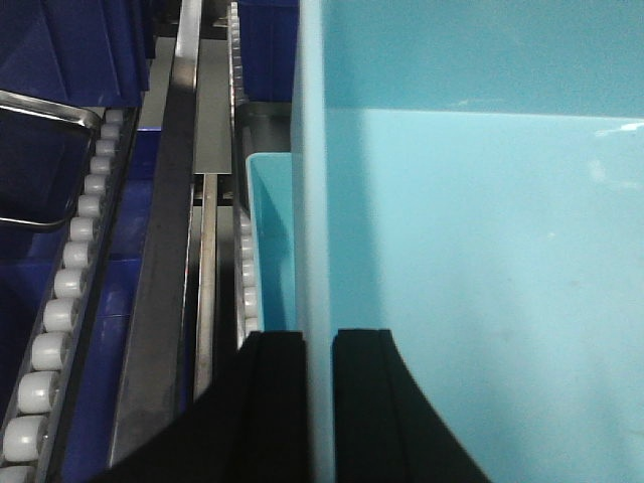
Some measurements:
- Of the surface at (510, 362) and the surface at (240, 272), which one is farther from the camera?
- the surface at (240, 272)
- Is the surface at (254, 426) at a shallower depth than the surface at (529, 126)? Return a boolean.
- true
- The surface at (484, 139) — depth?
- around 23.0 cm
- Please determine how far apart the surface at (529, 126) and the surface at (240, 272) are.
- around 29.0 cm
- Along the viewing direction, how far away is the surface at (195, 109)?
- around 62.7 cm
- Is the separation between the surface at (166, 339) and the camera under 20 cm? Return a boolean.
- false
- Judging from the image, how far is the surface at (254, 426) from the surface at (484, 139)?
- around 18.8 cm
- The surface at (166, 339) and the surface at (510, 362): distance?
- around 26.8 cm
